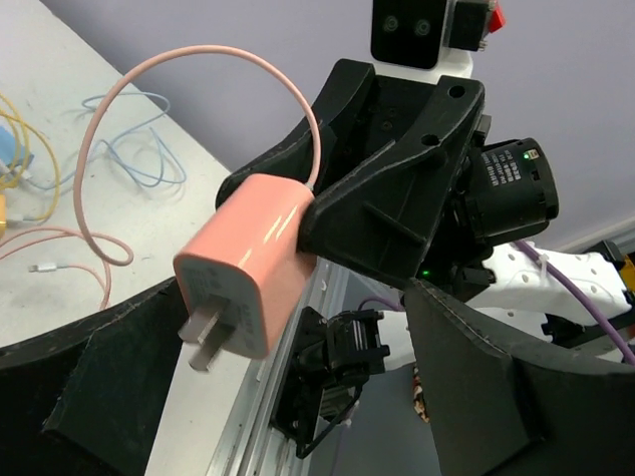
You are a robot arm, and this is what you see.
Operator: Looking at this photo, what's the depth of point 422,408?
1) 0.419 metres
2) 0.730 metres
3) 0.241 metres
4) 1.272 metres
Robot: 2
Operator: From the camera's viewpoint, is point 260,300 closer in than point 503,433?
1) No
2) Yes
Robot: 1
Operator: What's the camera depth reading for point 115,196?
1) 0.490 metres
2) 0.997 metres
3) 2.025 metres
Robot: 1
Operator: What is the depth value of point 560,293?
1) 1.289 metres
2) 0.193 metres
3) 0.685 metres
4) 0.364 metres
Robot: 4
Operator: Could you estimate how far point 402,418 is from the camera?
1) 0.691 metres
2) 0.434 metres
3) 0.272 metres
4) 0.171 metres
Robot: 1
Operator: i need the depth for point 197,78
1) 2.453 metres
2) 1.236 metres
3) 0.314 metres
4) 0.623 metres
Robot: 4
